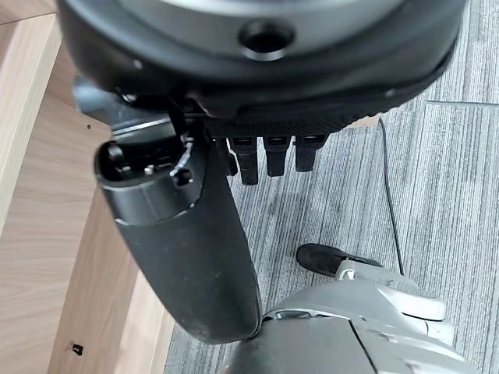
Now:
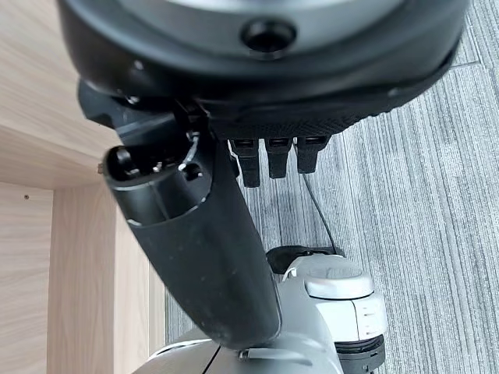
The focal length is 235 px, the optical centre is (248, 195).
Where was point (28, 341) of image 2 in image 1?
[58, 260]
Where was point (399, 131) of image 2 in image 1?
[486, 161]
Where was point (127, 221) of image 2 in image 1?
on the gripper
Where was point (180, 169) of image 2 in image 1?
moved
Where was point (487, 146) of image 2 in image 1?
out of view
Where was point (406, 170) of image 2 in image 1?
[481, 204]
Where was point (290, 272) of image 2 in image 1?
[346, 273]
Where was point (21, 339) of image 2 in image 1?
[53, 257]
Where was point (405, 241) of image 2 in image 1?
[455, 277]
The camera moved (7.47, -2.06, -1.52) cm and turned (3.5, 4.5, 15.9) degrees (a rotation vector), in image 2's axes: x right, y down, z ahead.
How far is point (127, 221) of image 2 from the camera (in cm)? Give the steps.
In image 1: it moves with the camera, so can't triangulate
Depth by eye ≈ 5.9 cm
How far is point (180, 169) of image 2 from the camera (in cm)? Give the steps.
In image 1: it moved, so can't triangulate
Depth by eye ≈ 5.5 cm
